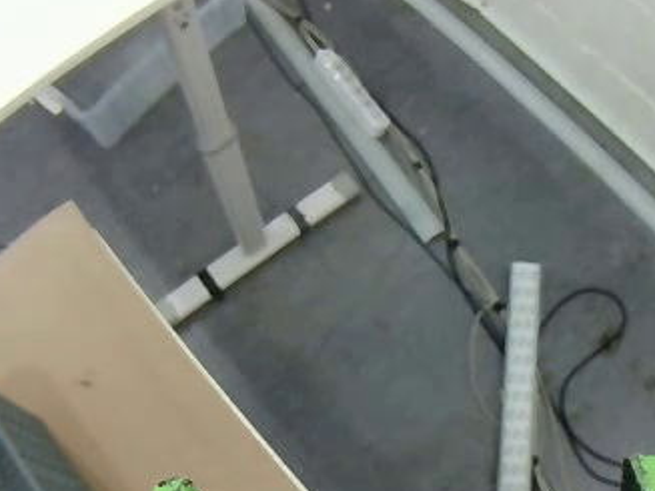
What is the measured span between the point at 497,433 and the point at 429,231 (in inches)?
17.58

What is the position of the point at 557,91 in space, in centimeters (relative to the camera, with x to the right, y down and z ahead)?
(52.3, -36.7, 160.8)

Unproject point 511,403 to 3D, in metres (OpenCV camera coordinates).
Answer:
(0.351, 0.302, 1.340)

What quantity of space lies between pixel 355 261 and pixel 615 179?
0.610 m

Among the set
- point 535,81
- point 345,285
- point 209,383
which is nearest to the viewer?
point 209,383

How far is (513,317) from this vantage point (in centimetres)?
141.2

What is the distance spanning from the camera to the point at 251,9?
1.811 metres

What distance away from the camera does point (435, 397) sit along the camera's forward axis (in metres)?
1.389

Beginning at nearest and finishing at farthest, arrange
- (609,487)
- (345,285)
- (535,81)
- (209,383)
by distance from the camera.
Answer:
(209,383), (609,487), (345,285), (535,81)

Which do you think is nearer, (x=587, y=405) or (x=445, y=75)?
(x=587, y=405)

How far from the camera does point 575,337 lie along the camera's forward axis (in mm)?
1408

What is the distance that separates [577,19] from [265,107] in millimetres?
733

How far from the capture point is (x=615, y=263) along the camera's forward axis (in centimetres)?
146.4

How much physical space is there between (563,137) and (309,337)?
0.731 meters

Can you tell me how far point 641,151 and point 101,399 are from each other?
4.410 ft

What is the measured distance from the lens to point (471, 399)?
4.532 ft

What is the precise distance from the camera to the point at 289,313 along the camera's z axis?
4.873ft

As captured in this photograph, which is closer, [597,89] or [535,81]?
[597,89]

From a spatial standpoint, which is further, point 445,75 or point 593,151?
point 445,75

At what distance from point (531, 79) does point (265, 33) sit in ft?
2.170

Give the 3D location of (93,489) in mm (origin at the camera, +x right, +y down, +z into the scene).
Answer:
(-173, 170, 486)

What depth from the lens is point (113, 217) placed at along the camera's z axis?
1596 mm

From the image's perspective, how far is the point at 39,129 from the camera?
1716mm
